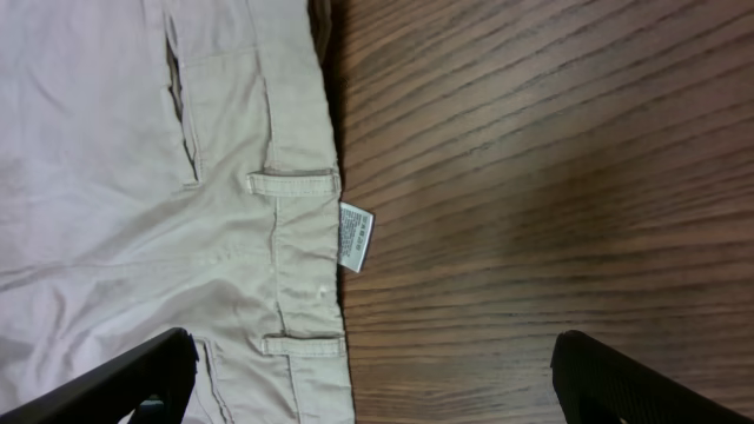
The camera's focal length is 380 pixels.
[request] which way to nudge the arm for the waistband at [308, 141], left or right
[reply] Left
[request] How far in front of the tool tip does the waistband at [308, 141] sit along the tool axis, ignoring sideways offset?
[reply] About 5.4 inches
